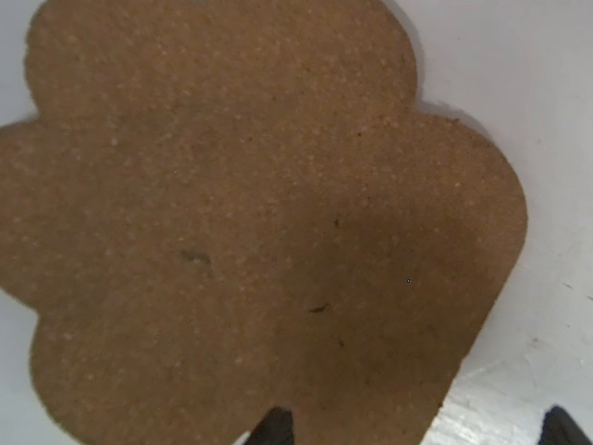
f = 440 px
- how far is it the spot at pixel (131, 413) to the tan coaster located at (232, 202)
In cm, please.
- 5.4 centimeters.
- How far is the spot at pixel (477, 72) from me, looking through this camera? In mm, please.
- 101 millimeters.
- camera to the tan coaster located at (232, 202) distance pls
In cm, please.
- 10.9 centimeters.
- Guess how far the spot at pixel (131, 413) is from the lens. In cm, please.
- 12.3 centimeters.
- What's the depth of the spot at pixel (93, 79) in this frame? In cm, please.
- 10.7 centimeters.
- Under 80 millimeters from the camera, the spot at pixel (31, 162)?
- No.
